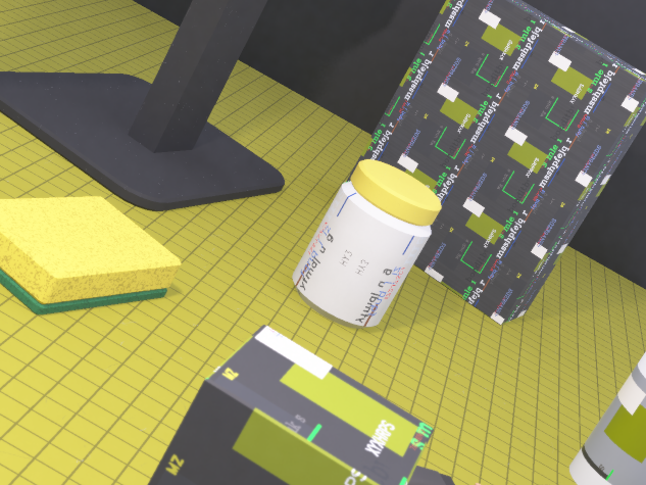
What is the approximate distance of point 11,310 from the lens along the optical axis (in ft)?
2.146

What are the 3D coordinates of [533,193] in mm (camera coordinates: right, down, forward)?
(157, -37, 989)

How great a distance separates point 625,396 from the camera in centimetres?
79.9

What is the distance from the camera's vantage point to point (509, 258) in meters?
1.001

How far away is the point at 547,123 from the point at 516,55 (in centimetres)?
5.5

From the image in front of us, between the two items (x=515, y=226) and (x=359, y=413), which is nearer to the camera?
(x=359, y=413)

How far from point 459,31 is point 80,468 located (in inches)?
21.69

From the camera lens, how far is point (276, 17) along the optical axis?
1.335m

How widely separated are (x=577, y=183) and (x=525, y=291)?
0.094 meters

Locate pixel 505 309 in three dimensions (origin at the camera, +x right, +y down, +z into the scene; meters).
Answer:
(0.139, 0.051, 1.006)

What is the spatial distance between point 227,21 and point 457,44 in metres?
0.191

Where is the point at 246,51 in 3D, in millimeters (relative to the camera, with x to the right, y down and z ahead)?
(-78, -195, 1349)

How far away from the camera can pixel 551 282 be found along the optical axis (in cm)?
119.0

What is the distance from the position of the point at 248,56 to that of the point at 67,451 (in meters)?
0.831

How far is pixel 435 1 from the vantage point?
1303 millimetres

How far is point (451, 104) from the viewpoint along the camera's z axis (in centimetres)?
101.1

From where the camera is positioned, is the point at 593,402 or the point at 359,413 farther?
the point at 593,402

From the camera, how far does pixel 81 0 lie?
4.116ft

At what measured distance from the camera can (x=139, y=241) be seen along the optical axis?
742 mm

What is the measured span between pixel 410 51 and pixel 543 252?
39.3cm
